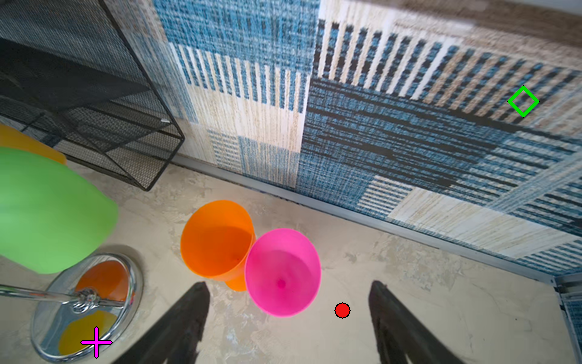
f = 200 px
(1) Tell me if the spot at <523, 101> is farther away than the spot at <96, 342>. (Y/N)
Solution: N
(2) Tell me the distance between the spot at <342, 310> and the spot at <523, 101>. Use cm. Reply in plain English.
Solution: distance from the spot at <342, 310> to the spot at <523, 101> is roughly 35.2 centimetres
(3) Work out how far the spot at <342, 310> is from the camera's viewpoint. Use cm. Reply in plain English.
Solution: From the viewpoint of this photo, the spot at <342, 310> is 35.0 centimetres away.
